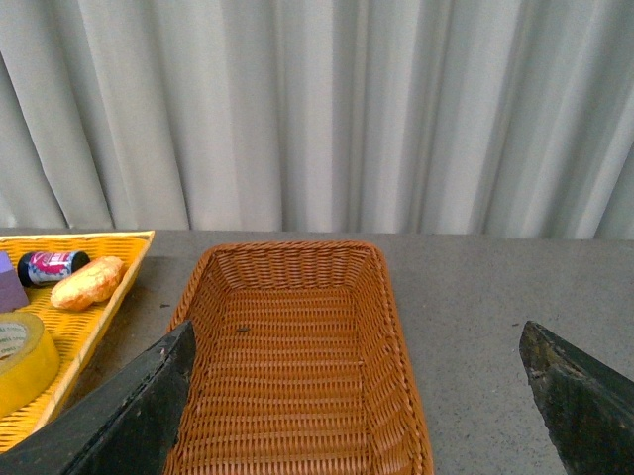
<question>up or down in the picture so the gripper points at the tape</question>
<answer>Down, in its own frame.</answer>
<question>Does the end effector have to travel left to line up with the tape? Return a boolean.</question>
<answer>true</answer>
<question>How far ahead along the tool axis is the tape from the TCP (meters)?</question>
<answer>Approx. 0.204m.</answer>
